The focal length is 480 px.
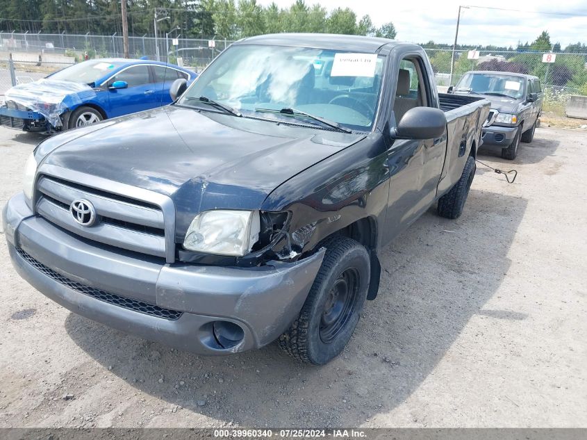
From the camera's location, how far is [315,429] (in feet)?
8.10

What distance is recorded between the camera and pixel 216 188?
2260mm

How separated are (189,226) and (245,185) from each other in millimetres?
329

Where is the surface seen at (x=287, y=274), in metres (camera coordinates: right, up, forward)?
(-0.03, -0.26, 2.25)

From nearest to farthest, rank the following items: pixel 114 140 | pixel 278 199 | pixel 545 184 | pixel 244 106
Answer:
pixel 278 199, pixel 114 140, pixel 244 106, pixel 545 184

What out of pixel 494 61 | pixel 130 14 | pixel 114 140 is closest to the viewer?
pixel 114 140

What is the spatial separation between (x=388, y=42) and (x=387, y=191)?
55.6 inches

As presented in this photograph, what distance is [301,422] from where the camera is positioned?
2.50 meters

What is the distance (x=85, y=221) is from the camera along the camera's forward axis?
238 centimetres

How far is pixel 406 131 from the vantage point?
3082mm

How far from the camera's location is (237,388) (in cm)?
273

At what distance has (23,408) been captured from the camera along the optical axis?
2.46 m

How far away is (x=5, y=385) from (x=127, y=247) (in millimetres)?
1158

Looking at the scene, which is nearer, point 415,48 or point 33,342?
point 33,342

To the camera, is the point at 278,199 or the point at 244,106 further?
the point at 244,106

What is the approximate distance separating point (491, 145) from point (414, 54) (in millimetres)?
6707

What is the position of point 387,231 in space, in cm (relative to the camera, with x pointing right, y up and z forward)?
(68, -8, 344)

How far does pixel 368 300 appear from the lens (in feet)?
12.3

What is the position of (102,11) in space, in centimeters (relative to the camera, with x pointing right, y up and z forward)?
(-3145, 3431, 7825)

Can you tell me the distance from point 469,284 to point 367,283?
1.53 m

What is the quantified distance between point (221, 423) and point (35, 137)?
827 cm

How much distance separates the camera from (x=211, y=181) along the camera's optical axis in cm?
231
